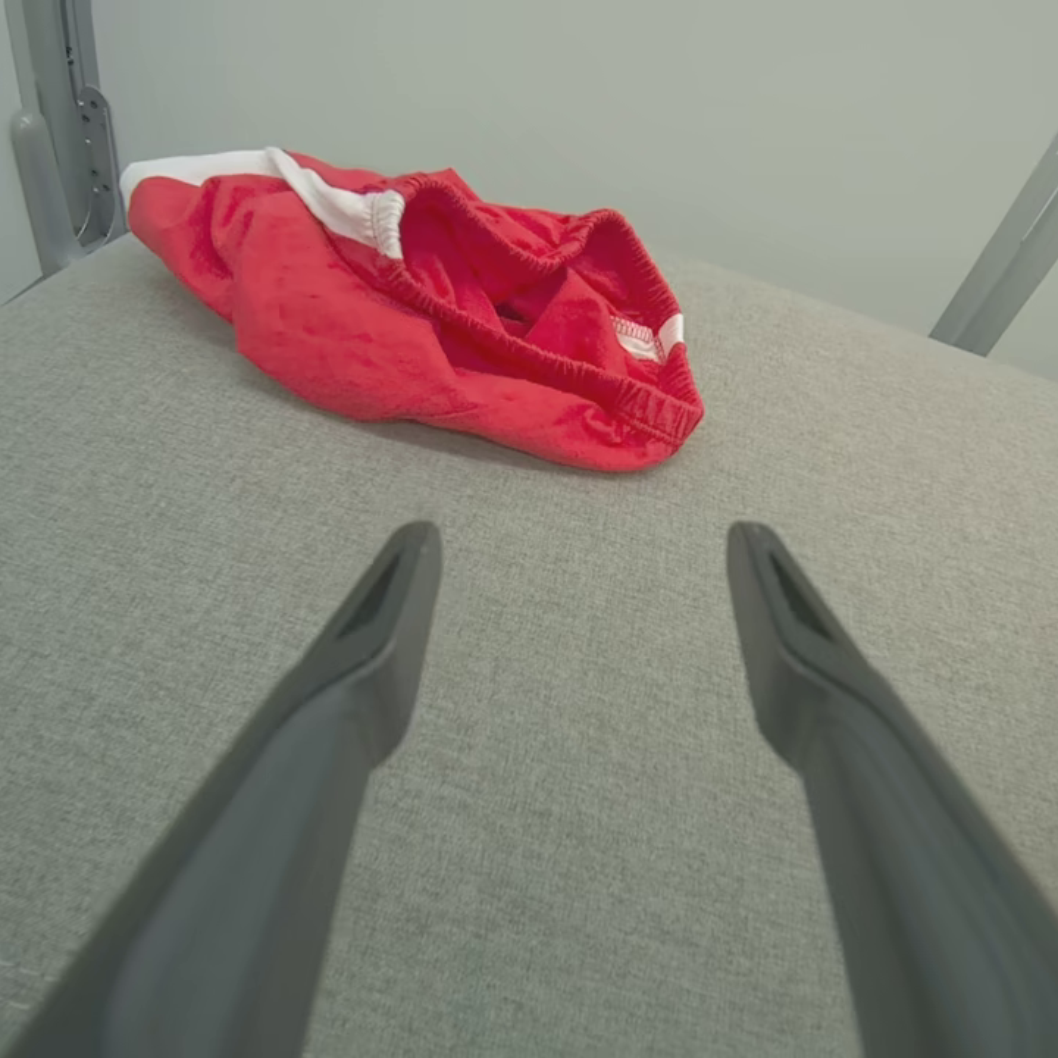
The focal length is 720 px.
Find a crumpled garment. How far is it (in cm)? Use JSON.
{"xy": [445, 324], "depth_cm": 27.7}
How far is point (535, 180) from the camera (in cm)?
76.6
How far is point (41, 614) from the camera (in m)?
0.200
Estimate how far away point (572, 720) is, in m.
0.213
